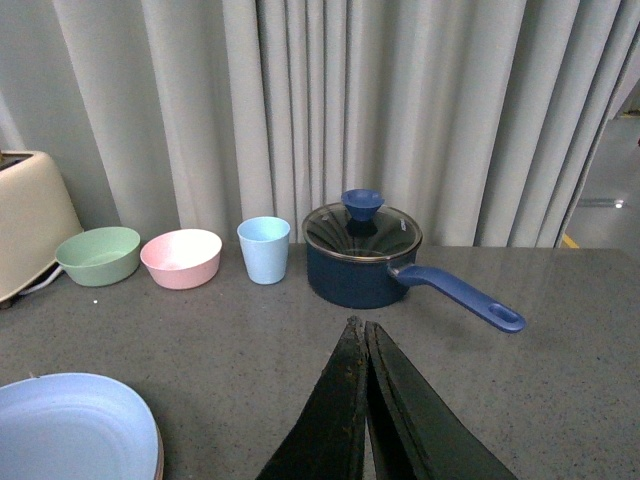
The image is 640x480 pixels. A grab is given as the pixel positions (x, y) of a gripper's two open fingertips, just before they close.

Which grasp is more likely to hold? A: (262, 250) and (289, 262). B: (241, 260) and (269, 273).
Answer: A

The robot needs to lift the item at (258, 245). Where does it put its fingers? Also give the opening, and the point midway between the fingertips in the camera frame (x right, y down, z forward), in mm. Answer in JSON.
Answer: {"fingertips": [[236, 257], [294, 252]], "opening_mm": 84, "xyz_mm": [-79, 14, 578]}

